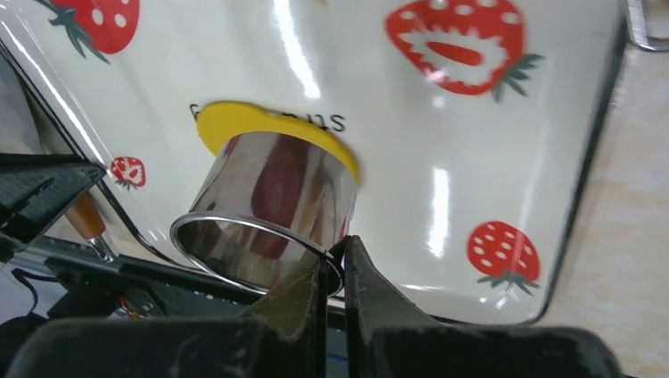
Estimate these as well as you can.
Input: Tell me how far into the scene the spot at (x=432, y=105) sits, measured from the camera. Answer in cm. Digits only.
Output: 19.2
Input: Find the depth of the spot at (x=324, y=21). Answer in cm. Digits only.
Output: 18.4
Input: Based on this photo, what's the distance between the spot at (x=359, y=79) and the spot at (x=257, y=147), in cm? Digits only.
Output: 8.8
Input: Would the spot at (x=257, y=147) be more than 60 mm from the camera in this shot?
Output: Yes.
